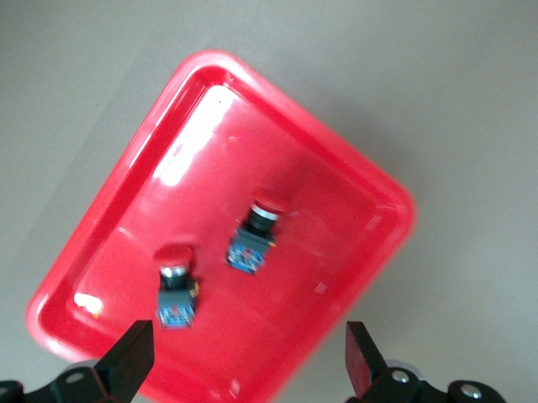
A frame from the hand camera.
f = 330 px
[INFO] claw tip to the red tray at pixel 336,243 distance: 7.7 in
